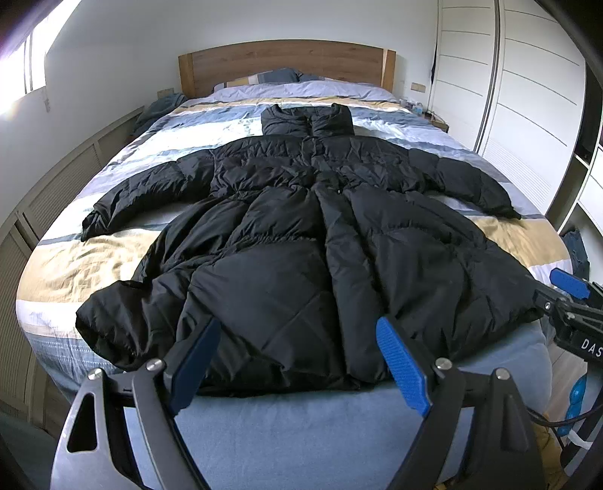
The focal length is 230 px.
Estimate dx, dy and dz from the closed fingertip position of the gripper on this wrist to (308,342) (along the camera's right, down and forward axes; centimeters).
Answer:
(0.8, 4.2, 6.0)

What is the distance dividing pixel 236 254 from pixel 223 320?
95 mm

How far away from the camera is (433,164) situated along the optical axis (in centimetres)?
51.0

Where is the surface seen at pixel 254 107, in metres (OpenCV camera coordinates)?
(-0.250, -0.801, 1.077)

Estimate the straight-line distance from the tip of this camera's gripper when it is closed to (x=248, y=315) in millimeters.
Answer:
92

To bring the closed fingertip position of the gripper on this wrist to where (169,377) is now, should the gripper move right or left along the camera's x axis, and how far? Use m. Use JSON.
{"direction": "left", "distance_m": 0.044}

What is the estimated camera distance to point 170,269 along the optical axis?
28.0 centimetres

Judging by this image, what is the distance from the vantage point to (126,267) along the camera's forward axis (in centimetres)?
32.5

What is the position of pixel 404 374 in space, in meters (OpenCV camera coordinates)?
(0.040, 0.047, 0.075)

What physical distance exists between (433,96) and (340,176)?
2.22 meters

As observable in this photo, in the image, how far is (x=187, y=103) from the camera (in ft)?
4.23

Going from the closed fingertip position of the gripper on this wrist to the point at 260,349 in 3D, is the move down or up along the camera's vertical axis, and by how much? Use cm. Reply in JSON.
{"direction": "down", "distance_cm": 4.7}

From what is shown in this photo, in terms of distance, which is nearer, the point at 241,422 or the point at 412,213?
the point at 241,422

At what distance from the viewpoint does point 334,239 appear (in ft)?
0.96

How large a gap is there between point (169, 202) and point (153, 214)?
45 millimetres

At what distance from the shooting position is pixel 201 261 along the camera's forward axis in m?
0.28

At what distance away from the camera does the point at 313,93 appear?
1341 millimetres

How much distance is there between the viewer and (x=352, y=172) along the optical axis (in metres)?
0.46

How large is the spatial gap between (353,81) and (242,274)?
2.08m

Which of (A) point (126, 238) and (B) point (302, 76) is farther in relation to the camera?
(B) point (302, 76)

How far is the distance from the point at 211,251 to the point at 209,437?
0.23m

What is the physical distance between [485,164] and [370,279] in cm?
92.4

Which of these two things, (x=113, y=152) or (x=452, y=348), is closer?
(x=452, y=348)

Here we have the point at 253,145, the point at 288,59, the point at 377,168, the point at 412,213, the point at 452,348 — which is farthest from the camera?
the point at 288,59

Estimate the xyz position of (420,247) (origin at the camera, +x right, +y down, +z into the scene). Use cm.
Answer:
(15.6, -0.8, 27.1)

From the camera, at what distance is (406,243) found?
276mm

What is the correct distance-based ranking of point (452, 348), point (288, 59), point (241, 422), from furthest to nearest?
point (288, 59)
point (452, 348)
point (241, 422)
